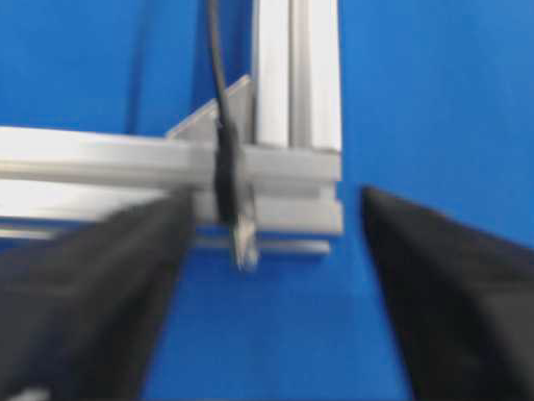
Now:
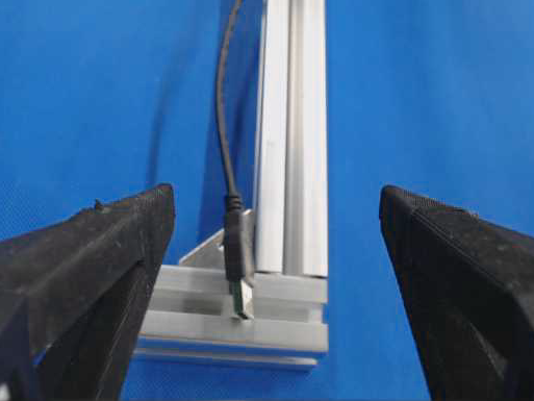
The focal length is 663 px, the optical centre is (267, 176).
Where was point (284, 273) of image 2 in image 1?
[290, 144]
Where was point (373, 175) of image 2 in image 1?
[390, 40]
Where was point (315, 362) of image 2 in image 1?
[330, 247]
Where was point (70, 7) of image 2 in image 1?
out of view
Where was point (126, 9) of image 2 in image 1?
out of view
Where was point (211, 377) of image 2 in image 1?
[211, 268]
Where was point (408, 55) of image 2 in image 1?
out of view
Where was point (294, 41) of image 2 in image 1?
out of view
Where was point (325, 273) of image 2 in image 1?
[338, 146]
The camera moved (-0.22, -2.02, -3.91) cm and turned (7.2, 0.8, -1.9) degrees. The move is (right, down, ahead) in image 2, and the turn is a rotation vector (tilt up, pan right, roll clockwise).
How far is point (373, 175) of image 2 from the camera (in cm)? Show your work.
In image 1: (390, 40)
Lens distortion: small
With the camera's turn undone = (390, 40) rotated by (-7.2, -0.8, 1.9) degrees = (381, 129)
Parallax in y = 129 - 175 = -46 px
Pixels from centre = 129 - 176 = -47 px
Depth = (focal length * move down - pixels from centre * move ahead) / parallax = (663 * (-2.02) - (-47) * (-3.91)) / (-46) = (-1339.26 - 183.77) / (-46) = -1523.03 / (-46) = 33.1 cm
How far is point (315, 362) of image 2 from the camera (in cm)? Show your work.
In image 1: (330, 247)
Lens distortion: small
With the camera's turn undone = (330, 247) rotated by (-7.2, -0.8, 1.9) degrees = (318, 335)
Parallax in y = 335 - 362 = -27 px
Pixels from centre = 335 - 176 = 159 px
Depth = (focal length * move down - pixels from centre * move ahead) / parallax = (663 * (-2.02) - 159 * (-3.91)) / (-27) = (-1339.26 - (-621.69)) / (-27) = -717.57 / (-27) = 26.6 cm
